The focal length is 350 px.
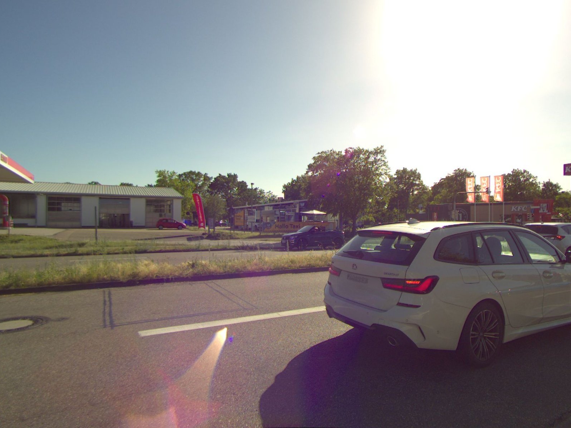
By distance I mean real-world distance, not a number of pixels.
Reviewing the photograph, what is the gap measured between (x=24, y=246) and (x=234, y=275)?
15.5 m

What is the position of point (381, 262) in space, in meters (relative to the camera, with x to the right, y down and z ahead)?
(0.97, 0.47, 3.47)

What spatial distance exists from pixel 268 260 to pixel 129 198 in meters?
48.8

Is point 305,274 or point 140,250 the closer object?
point 305,274

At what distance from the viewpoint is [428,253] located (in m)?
3.45

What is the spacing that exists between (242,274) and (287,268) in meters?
1.33

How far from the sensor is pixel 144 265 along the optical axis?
8380 millimetres

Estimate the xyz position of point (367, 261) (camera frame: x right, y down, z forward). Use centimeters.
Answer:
(85, 47, 360)

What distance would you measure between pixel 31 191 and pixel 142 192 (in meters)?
13.2

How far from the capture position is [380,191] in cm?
3333

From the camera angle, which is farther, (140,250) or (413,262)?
(140,250)

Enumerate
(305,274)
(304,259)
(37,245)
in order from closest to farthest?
(305,274), (304,259), (37,245)

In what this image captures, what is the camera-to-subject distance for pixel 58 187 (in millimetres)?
50678

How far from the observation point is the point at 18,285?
274 inches

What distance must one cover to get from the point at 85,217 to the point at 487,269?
55.5 m

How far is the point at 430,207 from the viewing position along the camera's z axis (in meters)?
76.2

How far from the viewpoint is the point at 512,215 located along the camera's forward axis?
70.5 metres

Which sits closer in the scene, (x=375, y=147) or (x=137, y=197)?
(x=375, y=147)

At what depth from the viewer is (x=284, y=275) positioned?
8.81m

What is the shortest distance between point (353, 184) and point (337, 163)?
375cm

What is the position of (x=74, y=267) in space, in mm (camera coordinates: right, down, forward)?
(-4705, 1149, 8143)

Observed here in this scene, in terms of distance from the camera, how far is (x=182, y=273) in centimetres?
836

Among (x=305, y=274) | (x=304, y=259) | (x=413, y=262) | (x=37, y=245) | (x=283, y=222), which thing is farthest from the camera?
(x=283, y=222)
